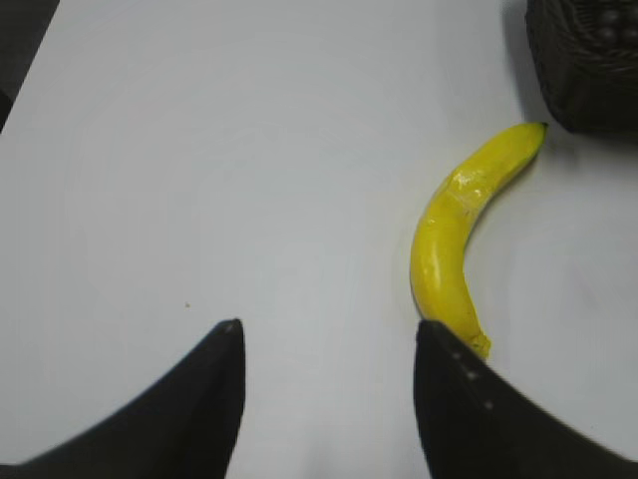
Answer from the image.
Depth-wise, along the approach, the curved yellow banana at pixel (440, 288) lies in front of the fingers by 16.7 cm.
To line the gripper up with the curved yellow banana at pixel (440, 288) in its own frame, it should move 6.9 cm to the right and 6.9 cm down.
